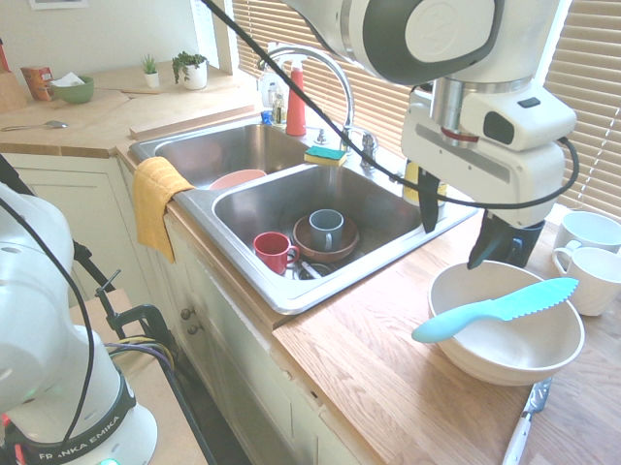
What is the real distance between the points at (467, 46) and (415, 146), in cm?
18.9
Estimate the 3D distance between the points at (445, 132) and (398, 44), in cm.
14.4
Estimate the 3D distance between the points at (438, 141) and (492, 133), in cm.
9.6
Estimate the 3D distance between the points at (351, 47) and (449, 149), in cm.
16.6
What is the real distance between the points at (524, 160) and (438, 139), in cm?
12.1
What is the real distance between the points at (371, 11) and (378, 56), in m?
0.031
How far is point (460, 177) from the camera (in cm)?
41.3
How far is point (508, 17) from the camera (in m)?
0.297
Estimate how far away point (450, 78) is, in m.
0.346
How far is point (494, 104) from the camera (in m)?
0.329
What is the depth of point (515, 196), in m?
0.353
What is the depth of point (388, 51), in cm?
28.1
